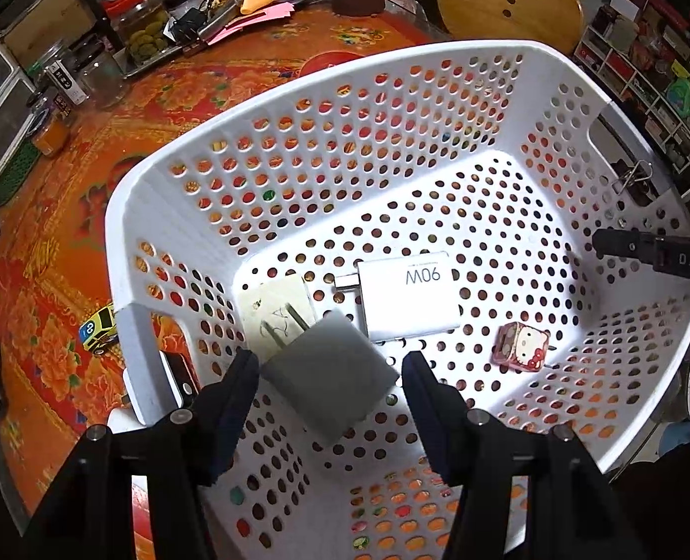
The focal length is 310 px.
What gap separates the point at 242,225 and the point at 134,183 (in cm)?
9.0

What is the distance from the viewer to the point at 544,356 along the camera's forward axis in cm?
17.3

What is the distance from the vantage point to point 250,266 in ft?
0.752

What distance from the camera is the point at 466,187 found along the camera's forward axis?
9.54 inches

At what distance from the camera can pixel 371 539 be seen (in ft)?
0.353

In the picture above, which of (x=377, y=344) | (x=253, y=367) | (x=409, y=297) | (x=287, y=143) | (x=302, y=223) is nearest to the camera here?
(x=253, y=367)

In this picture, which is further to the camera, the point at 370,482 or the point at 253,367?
the point at 370,482

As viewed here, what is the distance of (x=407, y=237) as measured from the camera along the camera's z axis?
229 mm

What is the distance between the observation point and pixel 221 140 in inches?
5.21

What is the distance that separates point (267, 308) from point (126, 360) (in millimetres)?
123

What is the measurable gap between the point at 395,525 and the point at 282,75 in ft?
1.434

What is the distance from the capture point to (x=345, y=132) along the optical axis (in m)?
0.170

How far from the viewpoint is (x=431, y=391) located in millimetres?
86

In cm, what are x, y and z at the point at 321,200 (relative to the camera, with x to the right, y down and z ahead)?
(-1.6, -5.7, 21.5)

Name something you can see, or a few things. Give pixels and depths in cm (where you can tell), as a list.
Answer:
- red patterned table [103,127]: 32.3 cm
- yellow toy car [99,330]: 20.3 cm
- grey charger block [334,377]
- small pink cartoon cube [520,346]: 17.5 cm
- cream plug [279,307]: 21.0 cm

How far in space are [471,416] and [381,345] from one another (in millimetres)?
131

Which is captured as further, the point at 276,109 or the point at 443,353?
the point at 443,353

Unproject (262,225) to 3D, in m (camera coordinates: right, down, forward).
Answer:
(-0.059, -0.039, 0.211)
